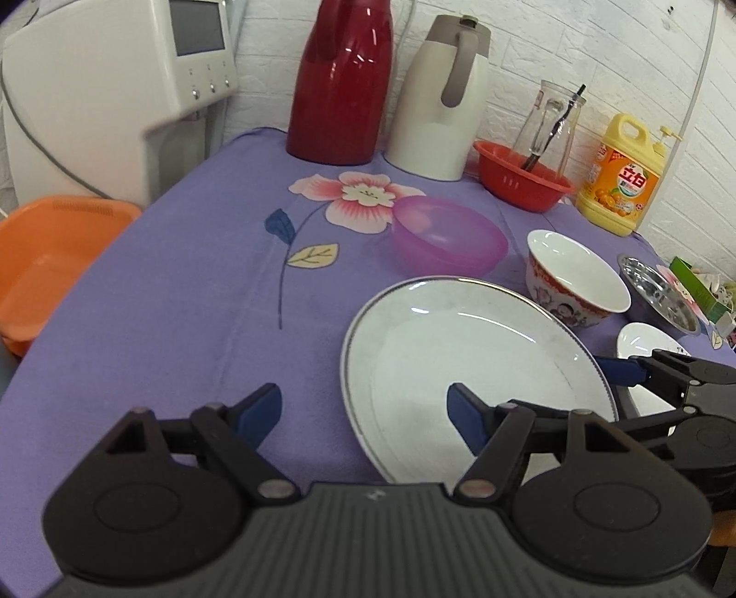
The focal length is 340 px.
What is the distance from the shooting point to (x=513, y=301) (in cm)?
24.0

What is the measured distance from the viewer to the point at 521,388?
0.197 meters

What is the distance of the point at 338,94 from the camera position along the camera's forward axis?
1.309ft

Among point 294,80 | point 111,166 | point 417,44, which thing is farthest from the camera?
point 294,80

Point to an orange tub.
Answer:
(51, 257)

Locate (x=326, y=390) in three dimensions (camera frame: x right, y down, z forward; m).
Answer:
(-0.030, 0.047, 0.185)

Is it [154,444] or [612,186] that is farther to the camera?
[612,186]

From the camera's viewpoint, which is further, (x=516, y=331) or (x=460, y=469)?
(x=516, y=331)

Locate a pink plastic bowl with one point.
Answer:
[448, 238]

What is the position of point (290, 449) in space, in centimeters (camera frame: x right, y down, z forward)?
(-4.4, 7.0, 15.4)

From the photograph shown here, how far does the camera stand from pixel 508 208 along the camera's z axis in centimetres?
48.2

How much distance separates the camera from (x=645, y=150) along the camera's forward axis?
460mm

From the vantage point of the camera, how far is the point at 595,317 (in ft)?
0.792

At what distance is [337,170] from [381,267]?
226 mm

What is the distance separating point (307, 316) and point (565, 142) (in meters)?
0.501

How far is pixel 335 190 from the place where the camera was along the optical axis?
37.3cm

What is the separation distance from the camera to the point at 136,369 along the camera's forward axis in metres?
0.158

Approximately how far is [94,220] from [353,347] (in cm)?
51.6

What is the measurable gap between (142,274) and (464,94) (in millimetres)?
442

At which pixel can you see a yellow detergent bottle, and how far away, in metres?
(618, 174), 0.501 metres
